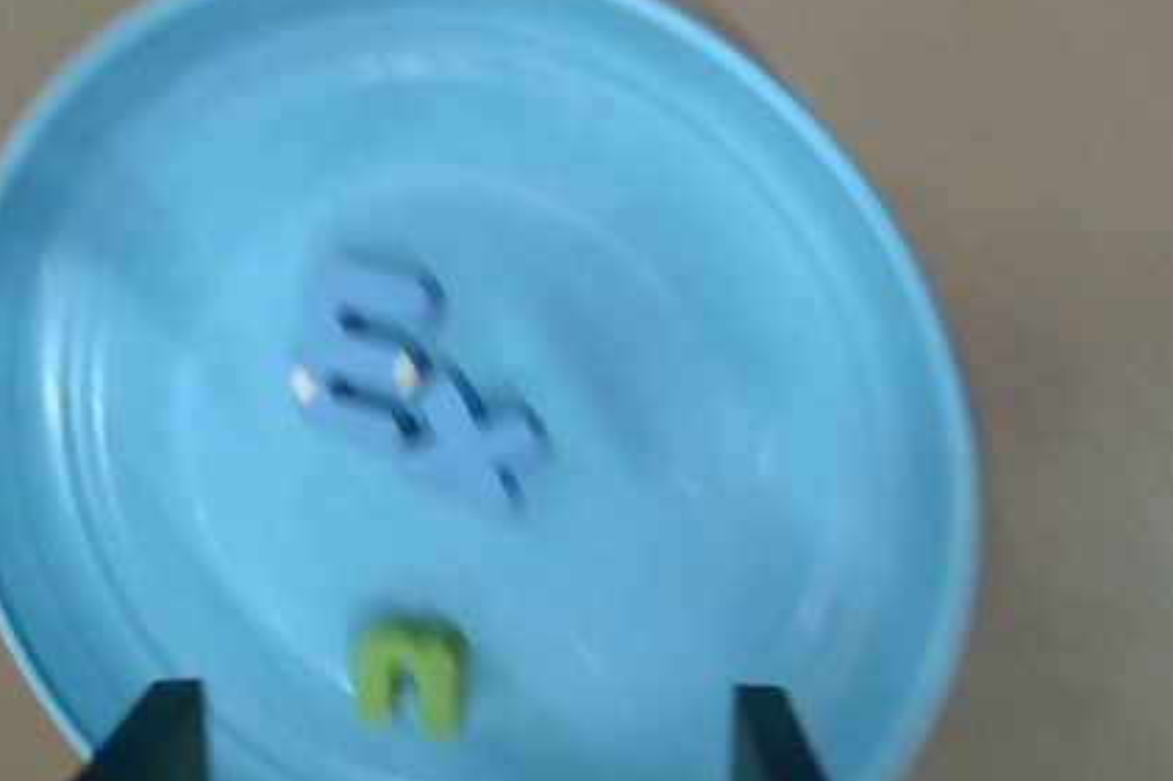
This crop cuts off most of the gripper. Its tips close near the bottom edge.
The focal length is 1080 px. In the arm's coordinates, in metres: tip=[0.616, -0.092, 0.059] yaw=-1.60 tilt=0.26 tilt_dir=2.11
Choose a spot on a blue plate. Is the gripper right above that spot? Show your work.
Blue plate: at (651, 270)
Where the gripper would land: (548, 592)
Error right in the image ≈ 0.021 m
Error up in the image ≈ 0.068 m
Image right, in the arm's axes = (cos(yaw), sin(yaw)) = (cos(-1.60), sin(-1.60)) = (-0.029, -1.000)
Image up, in the arm's axes = (-sin(yaw), cos(yaw)) = (1.000, -0.029)
Move = error right · image right + error up · image up = 0.021 · (-0.029, -1.000) + 0.068 · (1.000, -0.029) = (0.067, -0.023) m
New position = tip + move = (0.616, -0.092) + (0.067, -0.023) = (0.683, -0.115) m
Length of the move = √(0.067² + (-0.023)²) = 0.071 m
Lined up (within 0.02 m)? 0.071 ≥ 0.02, so no
